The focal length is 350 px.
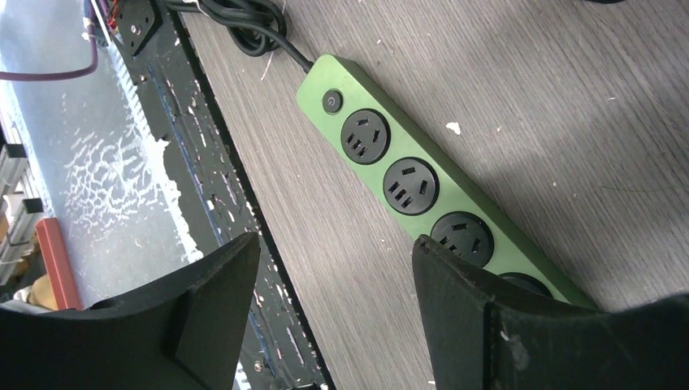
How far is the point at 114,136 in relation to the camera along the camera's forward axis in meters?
0.47

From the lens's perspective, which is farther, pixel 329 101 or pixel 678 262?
pixel 329 101

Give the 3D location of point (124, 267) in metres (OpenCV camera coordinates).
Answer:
(-0.308, 0.098, 0.498)

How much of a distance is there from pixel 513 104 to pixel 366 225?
13.1cm

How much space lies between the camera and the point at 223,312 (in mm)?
106

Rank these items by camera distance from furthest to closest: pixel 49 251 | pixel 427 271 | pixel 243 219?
pixel 49 251
pixel 243 219
pixel 427 271

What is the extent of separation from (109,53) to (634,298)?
22.80 inches

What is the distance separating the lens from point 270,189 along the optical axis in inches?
12.80

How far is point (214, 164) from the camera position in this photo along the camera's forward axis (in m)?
0.36

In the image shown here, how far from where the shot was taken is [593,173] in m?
0.19

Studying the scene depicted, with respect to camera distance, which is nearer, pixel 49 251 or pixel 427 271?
pixel 427 271

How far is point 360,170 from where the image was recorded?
0.24 metres

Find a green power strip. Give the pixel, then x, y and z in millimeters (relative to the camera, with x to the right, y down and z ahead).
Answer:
(422,188), at (50, -7, 213)

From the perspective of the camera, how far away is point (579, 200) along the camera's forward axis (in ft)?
0.64

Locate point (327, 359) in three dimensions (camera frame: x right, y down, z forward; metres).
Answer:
(-0.012, 0.143, 0.313)

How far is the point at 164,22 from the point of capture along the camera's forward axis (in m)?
0.38

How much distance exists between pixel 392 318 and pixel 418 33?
20.6 cm

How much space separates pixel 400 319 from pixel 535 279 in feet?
0.36
